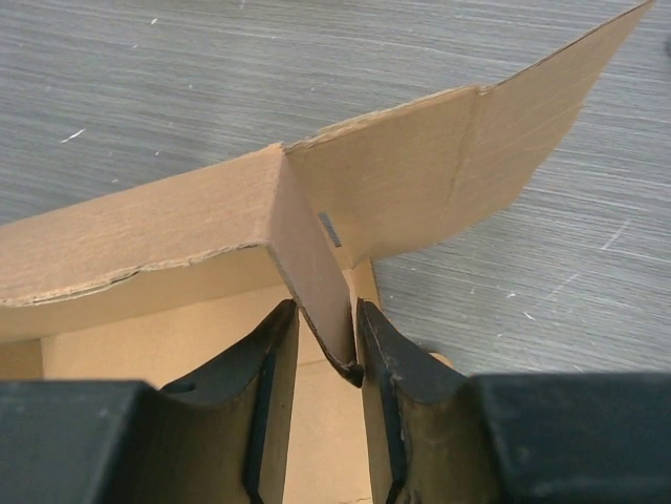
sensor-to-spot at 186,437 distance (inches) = 1.9
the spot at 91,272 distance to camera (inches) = 4.1
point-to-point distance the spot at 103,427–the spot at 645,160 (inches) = 13.9
